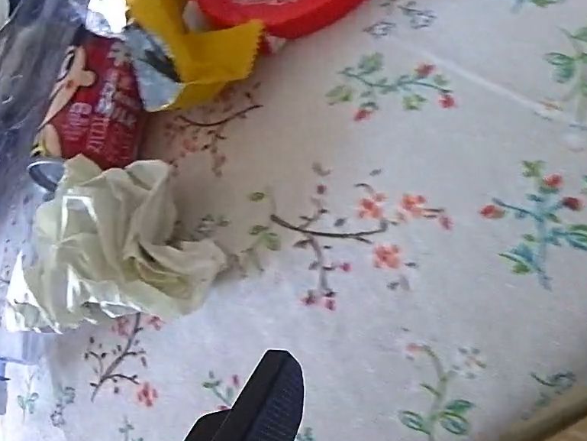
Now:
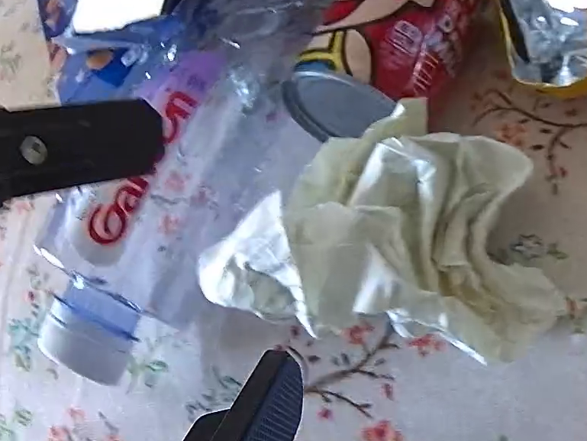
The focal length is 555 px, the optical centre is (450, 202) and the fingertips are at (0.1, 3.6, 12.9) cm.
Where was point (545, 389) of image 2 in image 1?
[229, 328]
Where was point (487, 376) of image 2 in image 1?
[194, 330]
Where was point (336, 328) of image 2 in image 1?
[71, 324]
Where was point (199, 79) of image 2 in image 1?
out of view
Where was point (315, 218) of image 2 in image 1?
[42, 257]
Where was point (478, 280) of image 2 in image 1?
[151, 263]
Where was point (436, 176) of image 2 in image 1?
[95, 203]
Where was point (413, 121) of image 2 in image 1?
[80, 172]
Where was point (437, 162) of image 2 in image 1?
[97, 193]
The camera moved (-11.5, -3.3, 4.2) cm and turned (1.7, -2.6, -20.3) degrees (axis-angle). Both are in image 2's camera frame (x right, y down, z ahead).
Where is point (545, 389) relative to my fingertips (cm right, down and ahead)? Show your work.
Match in image 1: (229, 328)
Lens distortion: too large to triangulate
Depth ≈ 15.5 cm
Right of the camera ≈ 2.8 cm
Down from the camera ≈ 5.5 cm
Offset = (right, down, depth) - fingertips = (2.8, 5.5, 15.5) - (0.1, 3.6, 12.9) = (2.7, 1.9, 2.6) cm
Would the fingertips close on that exact spot? no
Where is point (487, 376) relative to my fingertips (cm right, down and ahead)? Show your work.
Match in image 1: (194, 330)
Lens distortion: too large to triangulate
Depth ≈ 16.0 cm
Right of the camera ≈ 1.1 cm
Down from the camera ≈ 5.2 cm
Offset = (right, down, depth) - fingertips = (1.1, 5.2, 16.0) - (0.1, 3.6, 12.9) = (1.0, 1.6, 3.1) cm
Would the fingertips close on that exact spot? no
